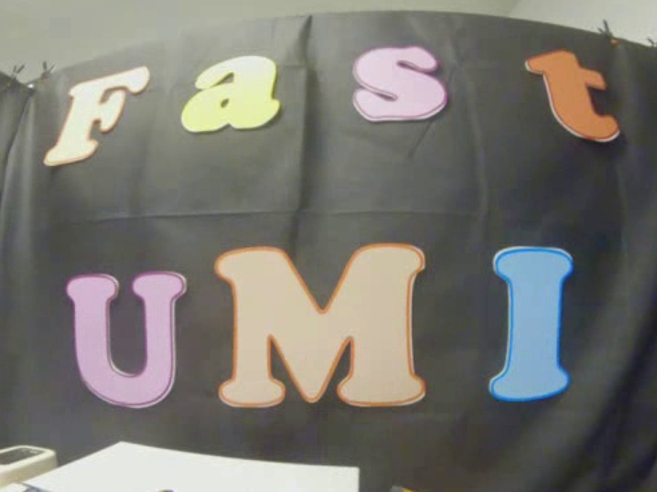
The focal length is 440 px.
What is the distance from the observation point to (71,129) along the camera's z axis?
0.923 m

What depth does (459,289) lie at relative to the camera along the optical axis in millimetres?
735

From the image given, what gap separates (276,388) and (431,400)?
28.1 cm

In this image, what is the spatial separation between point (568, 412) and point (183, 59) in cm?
121.4

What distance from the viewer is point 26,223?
0.854 m

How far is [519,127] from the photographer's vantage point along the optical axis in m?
0.790

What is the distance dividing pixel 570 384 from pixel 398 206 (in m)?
0.501

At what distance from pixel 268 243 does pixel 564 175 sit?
60.6 centimetres

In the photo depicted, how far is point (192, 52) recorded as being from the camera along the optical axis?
93.4 cm

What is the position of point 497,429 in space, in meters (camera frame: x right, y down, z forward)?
(0.318, 0.362, 0.670)

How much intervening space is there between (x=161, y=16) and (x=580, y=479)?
1.968 meters

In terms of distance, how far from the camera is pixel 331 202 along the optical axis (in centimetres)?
79.5

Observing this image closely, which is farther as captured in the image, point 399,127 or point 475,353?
point 399,127

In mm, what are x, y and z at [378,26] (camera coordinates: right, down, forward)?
(129, -603, 897)

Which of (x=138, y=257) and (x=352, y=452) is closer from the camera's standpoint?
(x=352, y=452)

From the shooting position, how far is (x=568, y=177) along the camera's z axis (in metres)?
0.759

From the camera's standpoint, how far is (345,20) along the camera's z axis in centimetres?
91.5

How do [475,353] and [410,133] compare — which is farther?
[410,133]

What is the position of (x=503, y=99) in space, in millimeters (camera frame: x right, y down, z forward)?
(369, -362, 806)

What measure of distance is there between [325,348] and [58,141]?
88.3cm

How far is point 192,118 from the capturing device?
34.36 inches
